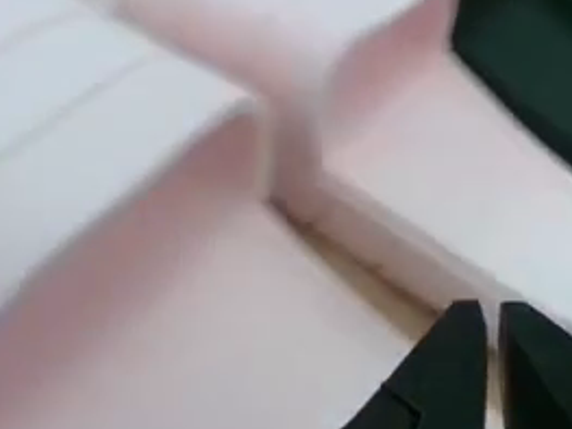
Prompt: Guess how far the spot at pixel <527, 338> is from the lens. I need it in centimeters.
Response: 8.7 centimeters from the camera.

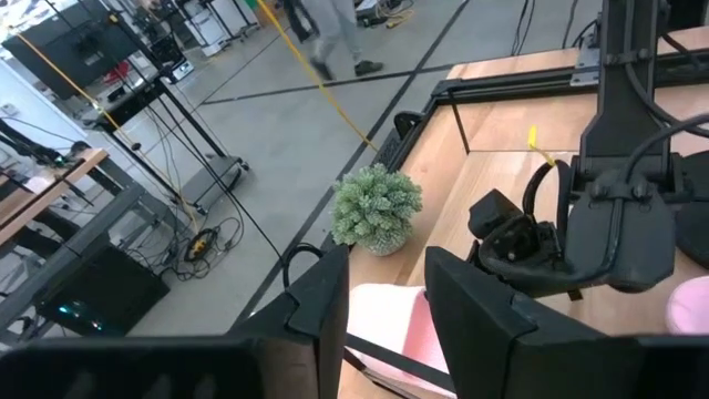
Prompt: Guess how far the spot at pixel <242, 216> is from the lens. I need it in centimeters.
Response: 259.6 centimeters from the camera.

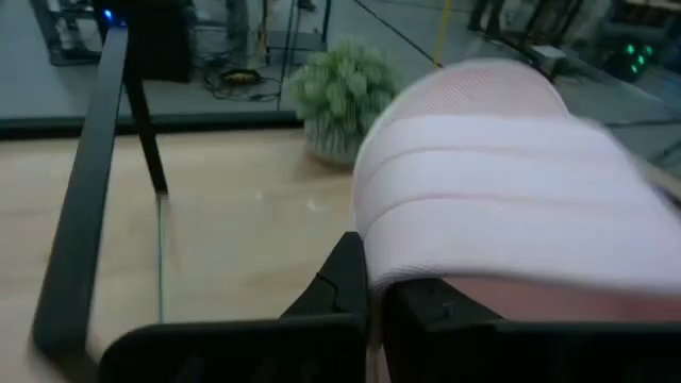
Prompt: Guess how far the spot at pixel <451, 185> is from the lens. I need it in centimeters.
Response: 9.8 centimeters from the camera.

